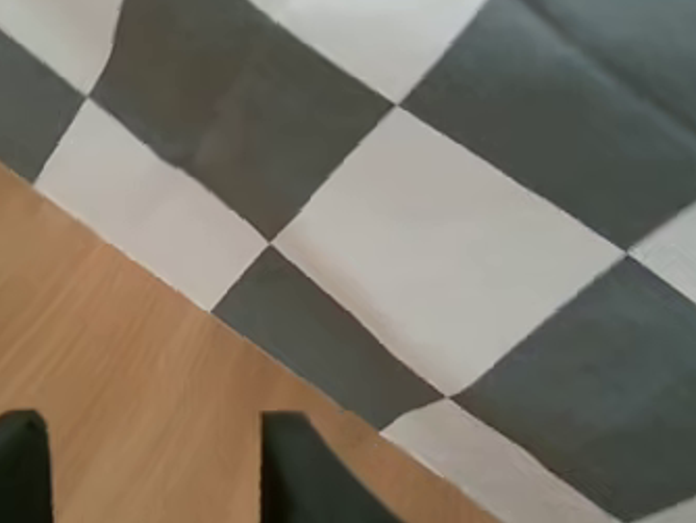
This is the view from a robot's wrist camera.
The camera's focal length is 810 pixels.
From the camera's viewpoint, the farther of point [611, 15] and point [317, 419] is point [317, 419].
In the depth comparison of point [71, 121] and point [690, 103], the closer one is point [690, 103].
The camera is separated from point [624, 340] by 0.50 meters.
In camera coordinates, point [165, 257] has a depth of 0.57 meters.
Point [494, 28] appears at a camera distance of 0.40 meters.
